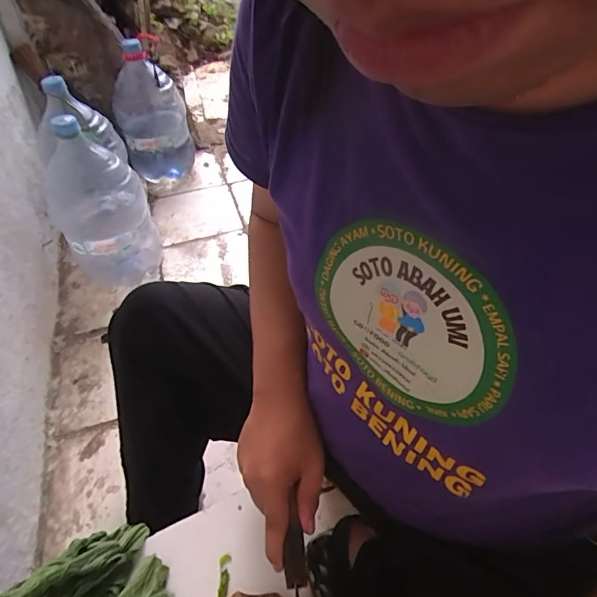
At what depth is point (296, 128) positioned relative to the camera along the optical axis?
29.1cm

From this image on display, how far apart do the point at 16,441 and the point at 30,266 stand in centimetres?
44.4

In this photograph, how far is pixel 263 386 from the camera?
1.546 ft

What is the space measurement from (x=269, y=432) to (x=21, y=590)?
283mm

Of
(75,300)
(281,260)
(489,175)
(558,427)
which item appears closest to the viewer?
(489,175)

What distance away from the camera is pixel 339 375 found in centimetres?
36.7

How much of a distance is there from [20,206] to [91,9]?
2.400 ft

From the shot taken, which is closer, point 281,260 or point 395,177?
point 395,177

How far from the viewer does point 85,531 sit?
2.667ft

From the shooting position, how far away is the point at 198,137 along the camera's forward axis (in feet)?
5.698

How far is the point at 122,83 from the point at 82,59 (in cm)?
16.5

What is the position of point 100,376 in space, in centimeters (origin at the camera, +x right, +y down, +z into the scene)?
(-47.8, 18.8, 103.7)

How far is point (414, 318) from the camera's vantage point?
0.267 meters

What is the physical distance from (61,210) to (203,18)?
5.386 feet

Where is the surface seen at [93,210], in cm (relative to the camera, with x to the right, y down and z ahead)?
(-52.9, -22.8, 110.7)

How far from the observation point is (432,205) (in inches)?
8.83

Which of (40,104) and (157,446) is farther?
(40,104)

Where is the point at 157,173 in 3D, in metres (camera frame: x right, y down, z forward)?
(-0.513, -0.453, 1.558)

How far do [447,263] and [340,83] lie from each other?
0.396 feet

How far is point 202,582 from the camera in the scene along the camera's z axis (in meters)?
0.446

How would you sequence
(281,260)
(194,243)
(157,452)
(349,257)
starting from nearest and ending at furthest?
(349,257), (281,260), (157,452), (194,243)

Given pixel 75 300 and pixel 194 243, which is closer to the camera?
pixel 75 300

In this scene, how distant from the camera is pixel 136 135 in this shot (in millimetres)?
1410
